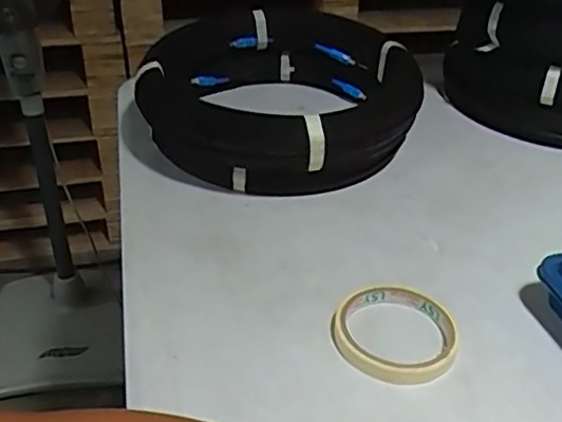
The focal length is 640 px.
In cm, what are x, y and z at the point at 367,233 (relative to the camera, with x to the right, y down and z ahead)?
(7.5, 1.9, 55.5)

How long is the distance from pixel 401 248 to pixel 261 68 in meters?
0.356

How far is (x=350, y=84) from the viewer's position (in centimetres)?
79.8

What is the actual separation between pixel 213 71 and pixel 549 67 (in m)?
0.375

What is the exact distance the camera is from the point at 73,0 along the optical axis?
114.3 cm

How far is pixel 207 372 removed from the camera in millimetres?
441

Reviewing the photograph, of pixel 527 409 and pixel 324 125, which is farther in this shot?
pixel 324 125

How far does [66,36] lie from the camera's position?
124.2 centimetres

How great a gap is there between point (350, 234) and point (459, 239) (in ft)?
0.332

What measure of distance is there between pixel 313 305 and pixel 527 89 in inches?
14.84

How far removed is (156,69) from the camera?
2.106 feet

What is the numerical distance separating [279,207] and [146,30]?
2.857 feet

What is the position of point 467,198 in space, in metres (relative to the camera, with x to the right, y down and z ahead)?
(0.184, -0.013, 0.628)

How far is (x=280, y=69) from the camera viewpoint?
793 millimetres

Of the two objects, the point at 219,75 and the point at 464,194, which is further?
the point at 219,75

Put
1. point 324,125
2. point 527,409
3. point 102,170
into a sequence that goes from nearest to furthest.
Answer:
1. point 527,409
2. point 324,125
3. point 102,170

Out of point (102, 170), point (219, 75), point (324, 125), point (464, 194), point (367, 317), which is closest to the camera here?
point (367, 317)

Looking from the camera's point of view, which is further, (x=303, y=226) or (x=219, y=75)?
(x=219, y=75)

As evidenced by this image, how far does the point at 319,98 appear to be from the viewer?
78.5 centimetres

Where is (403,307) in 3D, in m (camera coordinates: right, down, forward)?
(0.095, 0.075, 0.496)

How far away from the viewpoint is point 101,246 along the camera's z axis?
171.7 centimetres

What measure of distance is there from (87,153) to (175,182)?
3.151 ft

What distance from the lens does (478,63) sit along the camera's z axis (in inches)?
28.04
